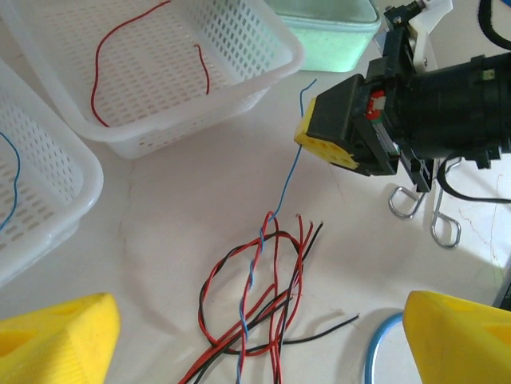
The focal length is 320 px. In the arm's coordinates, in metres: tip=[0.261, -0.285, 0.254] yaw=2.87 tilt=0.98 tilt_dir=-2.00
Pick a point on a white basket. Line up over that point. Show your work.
White basket: pixel (153, 102)
Spot straight below the gripper: (205, 349)
Offset right in the picture ≈ -0.089 m
Offset up in the picture ≈ 0.283 m
Picture right, in the arm's axes = (cos(yaw), sin(yaw)) = (cos(2.87), sin(2.87)) = (-0.963, 0.268)
Picture up, in the arm's axes = (-sin(yaw), cos(yaw)) = (-0.268, -0.963)
Move = offset right × picture right + offset up × picture up = -0.089 × (-0.963, 0.268) + 0.283 × (-0.268, -0.963) = (0.010, -0.296) m
New position = tip + move = (0.261, -0.285) + (0.010, -0.296) = (0.271, -0.581) m
Distance to move = √(0.010² + (-0.296)²) = 0.296 m
Lined up to begin with (within 0.02 m)? 0.296 ≥ 0.02, so no
